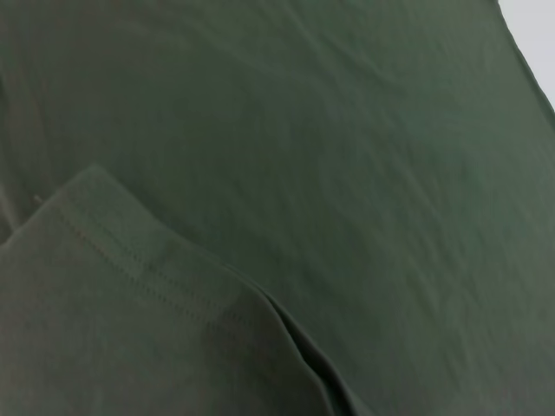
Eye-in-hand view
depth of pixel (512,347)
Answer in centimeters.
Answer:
32.4 centimeters
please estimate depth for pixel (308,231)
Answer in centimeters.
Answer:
28.9 centimeters
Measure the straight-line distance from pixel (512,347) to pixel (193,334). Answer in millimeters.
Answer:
207 millimeters
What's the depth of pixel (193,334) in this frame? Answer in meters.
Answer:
0.226 meters
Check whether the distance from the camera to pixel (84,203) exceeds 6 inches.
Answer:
yes
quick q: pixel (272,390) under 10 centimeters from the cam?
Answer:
no
